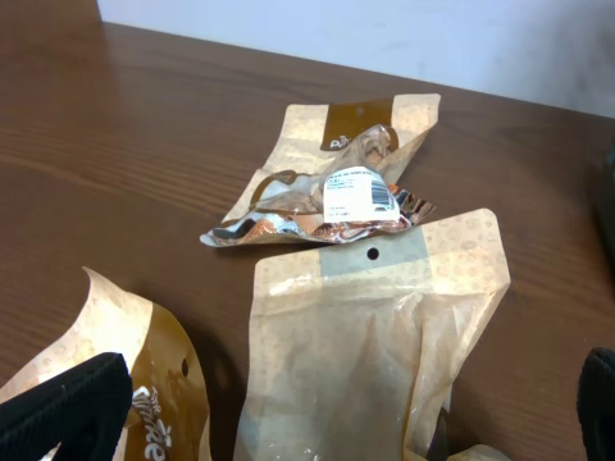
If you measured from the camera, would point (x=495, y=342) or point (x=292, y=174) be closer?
Point (x=495, y=342)
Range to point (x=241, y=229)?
29.0 centimeters
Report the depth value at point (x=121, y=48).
57.8 centimeters
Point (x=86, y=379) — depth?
7.9 centimeters
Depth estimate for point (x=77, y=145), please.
39.5 centimeters
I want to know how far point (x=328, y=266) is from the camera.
26.8 centimeters
